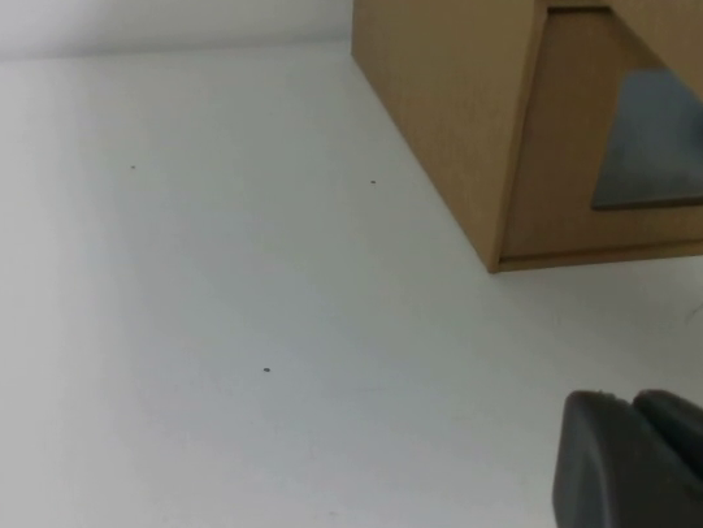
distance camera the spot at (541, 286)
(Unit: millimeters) Around 391 millimeters.
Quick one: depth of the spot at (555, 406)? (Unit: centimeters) About 32.2 centimeters from the camera.
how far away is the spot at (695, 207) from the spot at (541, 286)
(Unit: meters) About 0.089 meters, straight-line.
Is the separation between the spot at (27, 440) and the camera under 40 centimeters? Yes.
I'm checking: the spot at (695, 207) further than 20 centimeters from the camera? Yes.
